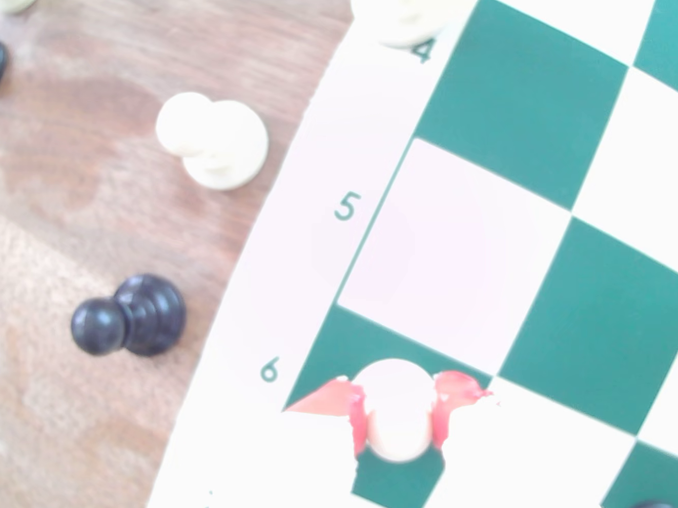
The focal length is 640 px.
**Question:** Work out how far point (489, 193) is from the camera's viewpoint. Reply in plain English.
**Answer:** Looking through the camera, point (489, 193) is about 12.5 centimeters away.

**Question:** Is the green square near (389, 484) less than 7.5 centimeters from the camera?
**Answer:** No.

**Question:** Estimate depth: point (649, 51). Reply in plain English.
**Answer:** Measured from the camera, point (649, 51) is 11.9 centimeters away.

**Question:** Depth estimate for point (485, 352), please. Reply in plain English.
**Answer:** The camera sees point (485, 352) at a depth of 12.5 centimeters.

**Question:** Let me know the depth of point (146, 154). Reply in plain English.
**Answer:** Measured from the camera, point (146, 154) is 13.7 centimeters away.

**Question:** depth of point (329, 272)
Reply in plain English.
**Answer:** From the viewpoint of this photo, point (329, 272) is 13.0 centimeters away.

**Question:** Camera distance of point (136, 315)? Reply in plain English.
**Answer:** The camera sees point (136, 315) at a depth of 12.6 centimeters.

